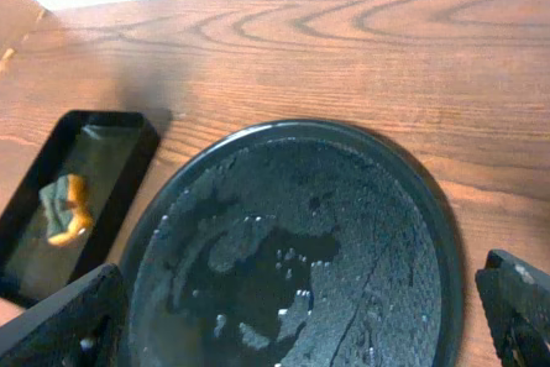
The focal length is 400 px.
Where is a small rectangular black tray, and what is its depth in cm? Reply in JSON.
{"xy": [101, 143], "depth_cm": 60.6}
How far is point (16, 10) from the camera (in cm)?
89.7
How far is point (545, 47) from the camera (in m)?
0.416
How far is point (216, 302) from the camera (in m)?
0.406
